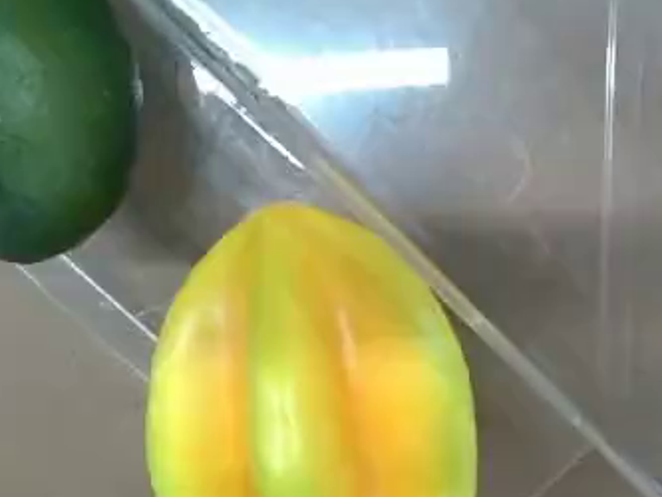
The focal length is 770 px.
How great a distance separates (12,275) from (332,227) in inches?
5.05

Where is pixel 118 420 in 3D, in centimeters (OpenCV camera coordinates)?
(-6.8, 5.6, 25.0)

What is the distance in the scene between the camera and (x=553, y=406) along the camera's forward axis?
0.235 m

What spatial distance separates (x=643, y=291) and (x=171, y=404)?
0.146 metres

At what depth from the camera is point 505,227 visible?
0.755ft

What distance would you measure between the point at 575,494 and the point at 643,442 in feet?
0.090

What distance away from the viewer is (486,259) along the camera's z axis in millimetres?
232

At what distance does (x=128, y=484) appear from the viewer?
0.253 meters

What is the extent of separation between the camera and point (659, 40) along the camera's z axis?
22.0cm

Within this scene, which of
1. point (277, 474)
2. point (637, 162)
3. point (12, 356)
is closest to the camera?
point (277, 474)

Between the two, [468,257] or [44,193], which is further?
[468,257]

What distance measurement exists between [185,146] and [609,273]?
13.3cm

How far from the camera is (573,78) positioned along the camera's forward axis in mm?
223

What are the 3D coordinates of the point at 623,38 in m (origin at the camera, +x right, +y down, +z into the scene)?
(0.084, -0.060, 0.220)

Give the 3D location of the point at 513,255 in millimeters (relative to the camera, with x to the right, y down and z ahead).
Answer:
(56, 2, 231)

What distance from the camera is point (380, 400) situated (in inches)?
6.08

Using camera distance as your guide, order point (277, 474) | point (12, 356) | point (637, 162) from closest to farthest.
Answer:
1. point (277, 474)
2. point (637, 162)
3. point (12, 356)

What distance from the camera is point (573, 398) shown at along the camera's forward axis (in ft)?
0.769

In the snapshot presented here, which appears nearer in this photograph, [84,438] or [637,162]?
[637,162]

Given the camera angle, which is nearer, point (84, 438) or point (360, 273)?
point (360, 273)

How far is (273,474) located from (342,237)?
51mm

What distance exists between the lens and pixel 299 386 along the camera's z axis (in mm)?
147

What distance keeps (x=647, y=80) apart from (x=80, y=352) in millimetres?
191
